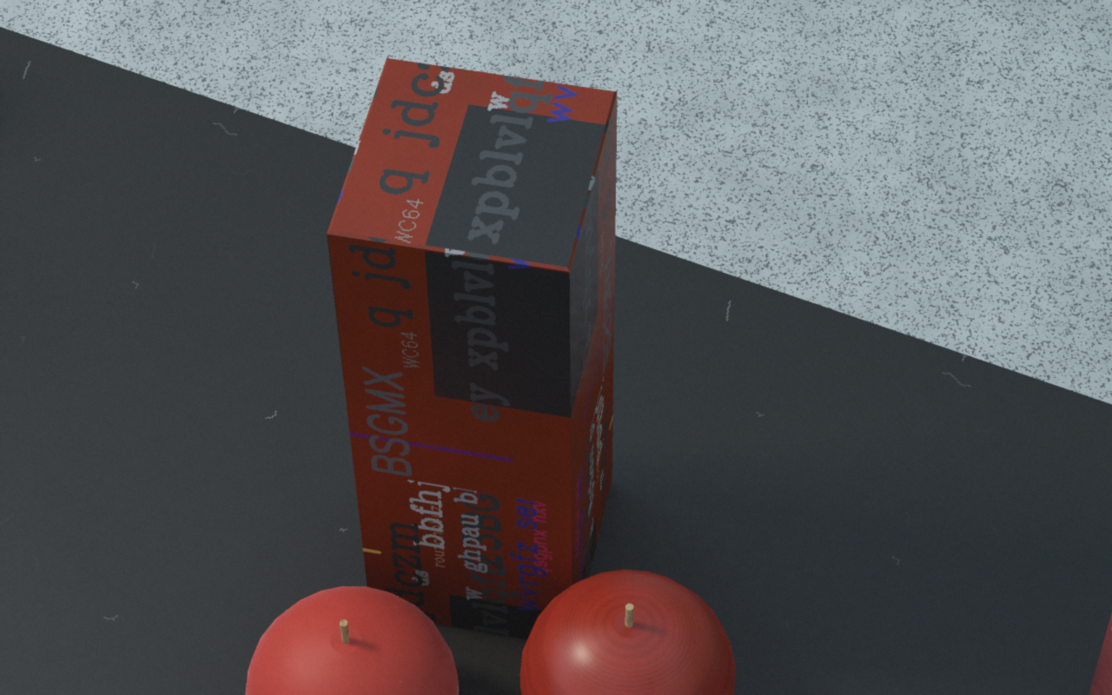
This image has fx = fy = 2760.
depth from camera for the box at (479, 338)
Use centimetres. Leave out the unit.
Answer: 80.8
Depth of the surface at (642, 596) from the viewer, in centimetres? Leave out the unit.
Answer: 87.2
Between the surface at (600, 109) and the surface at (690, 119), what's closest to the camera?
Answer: surface at (600, 109)
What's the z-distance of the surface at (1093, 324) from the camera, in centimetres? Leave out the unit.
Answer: 183.2
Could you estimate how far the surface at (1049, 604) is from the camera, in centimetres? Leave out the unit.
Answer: 94.2
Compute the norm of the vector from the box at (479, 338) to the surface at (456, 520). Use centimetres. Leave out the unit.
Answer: 9.8
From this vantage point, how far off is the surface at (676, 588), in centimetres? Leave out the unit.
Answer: 88.1
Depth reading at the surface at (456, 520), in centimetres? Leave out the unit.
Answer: 88.6
